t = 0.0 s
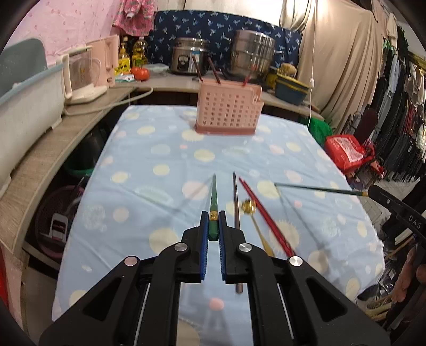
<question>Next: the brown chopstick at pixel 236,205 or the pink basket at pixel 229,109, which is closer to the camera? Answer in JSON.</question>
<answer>{"value": "brown chopstick"}</answer>
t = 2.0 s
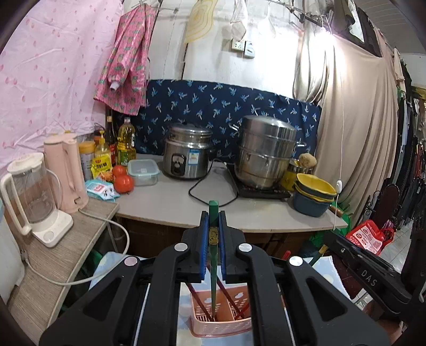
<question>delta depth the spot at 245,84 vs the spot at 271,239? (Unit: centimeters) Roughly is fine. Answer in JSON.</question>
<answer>{"value_cm": 23}</answer>
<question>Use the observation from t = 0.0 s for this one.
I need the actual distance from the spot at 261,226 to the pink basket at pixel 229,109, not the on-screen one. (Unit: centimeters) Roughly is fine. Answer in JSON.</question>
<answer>{"value_cm": 30}</answer>
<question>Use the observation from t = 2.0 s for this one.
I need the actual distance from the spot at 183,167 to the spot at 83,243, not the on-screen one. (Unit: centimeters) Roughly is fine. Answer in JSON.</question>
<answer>{"value_cm": 55}</answer>
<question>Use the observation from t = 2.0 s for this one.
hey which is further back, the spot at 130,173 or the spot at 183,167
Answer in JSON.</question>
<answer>{"value": "spot at 183,167"}</answer>
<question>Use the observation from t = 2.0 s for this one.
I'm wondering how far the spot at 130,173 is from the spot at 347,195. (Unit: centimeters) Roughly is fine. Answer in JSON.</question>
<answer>{"value_cm": 149}</answer>
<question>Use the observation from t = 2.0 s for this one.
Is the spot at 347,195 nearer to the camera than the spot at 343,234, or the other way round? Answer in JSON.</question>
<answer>{"value": "spot at 343,234"}</answer>
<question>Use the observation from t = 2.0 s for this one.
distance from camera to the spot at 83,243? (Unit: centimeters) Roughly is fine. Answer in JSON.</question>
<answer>{"value_cm": 30}</answer>
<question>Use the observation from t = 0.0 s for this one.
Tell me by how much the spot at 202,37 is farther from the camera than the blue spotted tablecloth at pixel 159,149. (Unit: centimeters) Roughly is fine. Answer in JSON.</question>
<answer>{"value_cm": 54}</answer>
